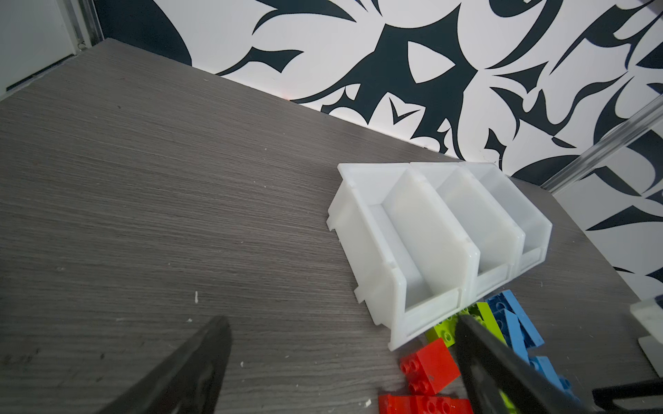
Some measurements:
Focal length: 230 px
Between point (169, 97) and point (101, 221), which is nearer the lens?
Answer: Point (101, 221)
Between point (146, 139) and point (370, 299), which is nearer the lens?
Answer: Point (370, 299)
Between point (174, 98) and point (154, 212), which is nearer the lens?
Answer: Point (154, 212)
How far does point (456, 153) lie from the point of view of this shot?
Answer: About 65.4 centimeters
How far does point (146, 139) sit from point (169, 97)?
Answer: About 9.8 centimeters
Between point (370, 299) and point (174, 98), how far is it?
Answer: About 39.3 centimeters
